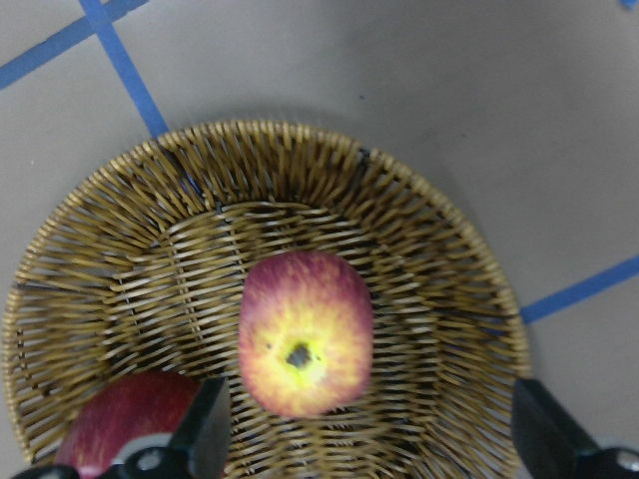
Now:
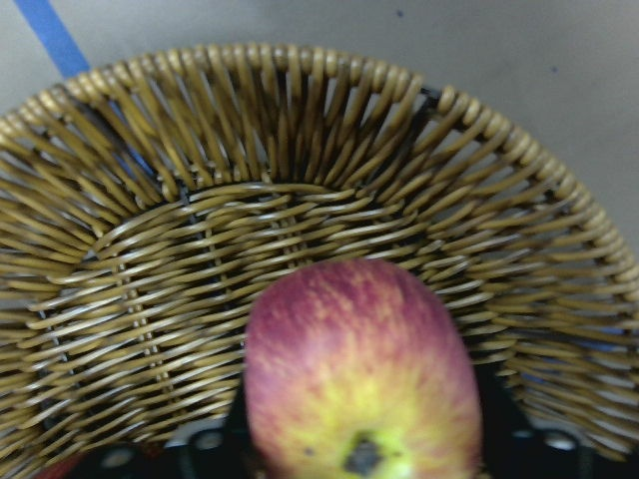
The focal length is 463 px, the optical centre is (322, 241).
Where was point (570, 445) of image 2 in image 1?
on the gripper
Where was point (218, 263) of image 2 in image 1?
[237, 253]
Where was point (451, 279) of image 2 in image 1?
[393, 272]
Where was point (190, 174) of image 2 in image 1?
[223, 193]
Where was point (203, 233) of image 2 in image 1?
[229, 232]
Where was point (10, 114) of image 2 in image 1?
[125, 153]
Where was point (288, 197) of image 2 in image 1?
[285, 211]
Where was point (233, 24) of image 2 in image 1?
[256, 101]
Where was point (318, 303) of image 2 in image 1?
[290, 267]
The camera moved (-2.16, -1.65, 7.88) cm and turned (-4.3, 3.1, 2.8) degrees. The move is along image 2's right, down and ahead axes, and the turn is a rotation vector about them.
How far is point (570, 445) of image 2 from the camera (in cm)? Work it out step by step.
Same point in image 1: it moves with the camera, so can't triangulate
Depth ≈ 10.6 cm
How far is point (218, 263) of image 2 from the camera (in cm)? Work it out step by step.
Same point in image 1: (237, 253)
Lens distortion: small
With the camera's turn undone = (237, 253) rotated by (4.3, -3.1, -2.8) degrees = (211, 223)
Shift in y = 223 − 263 = -40 px
Pixels from centre = 223 − 241 = -18 px
Depth = (focal length × move down − pixels from centre × move ahead) ÷ shift = (463 × (-1.65) − (-18) × 7.88) ÷ (-40) = (-763.95 − (-141.84)) ÷ (-40) = -622.11 ÷ (-40) = 15.6 cm
